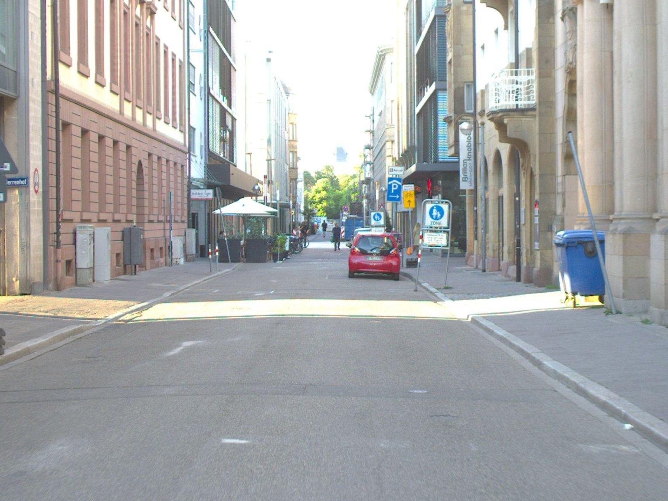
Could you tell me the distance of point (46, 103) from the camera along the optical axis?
32.1 m

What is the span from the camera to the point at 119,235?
39.8 metres

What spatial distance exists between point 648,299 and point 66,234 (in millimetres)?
15407

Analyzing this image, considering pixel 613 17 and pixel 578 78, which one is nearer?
pixel 613 17

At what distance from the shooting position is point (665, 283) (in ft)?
70.4

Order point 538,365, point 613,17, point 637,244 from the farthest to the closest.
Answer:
point 613,17 → point 637,244 → point 538,365

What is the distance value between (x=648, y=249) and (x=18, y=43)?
14250mm

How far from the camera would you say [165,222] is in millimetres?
52186

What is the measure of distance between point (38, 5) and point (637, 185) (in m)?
14.2

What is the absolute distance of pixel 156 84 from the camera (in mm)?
50426

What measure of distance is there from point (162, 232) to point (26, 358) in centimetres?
3340

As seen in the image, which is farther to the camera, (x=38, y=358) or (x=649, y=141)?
(x=649, y=141)

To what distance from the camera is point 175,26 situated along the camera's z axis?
5605 cm

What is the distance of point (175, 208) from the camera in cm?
5577

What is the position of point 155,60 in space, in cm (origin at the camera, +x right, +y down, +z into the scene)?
(-605, -640, 5045)

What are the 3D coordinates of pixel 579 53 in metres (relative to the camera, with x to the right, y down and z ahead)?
(5.30, -4.22, 32.04)

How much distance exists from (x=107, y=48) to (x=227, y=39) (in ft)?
121

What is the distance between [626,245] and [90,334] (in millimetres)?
8927

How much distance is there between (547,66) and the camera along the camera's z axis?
36.9 m

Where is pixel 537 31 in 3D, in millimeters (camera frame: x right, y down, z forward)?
(5155, -5500, 37656)

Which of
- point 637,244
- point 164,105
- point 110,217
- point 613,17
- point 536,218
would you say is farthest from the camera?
point 164,105

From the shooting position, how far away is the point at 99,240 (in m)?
37.0

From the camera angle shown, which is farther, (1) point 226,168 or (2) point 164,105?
(1) point 226,168
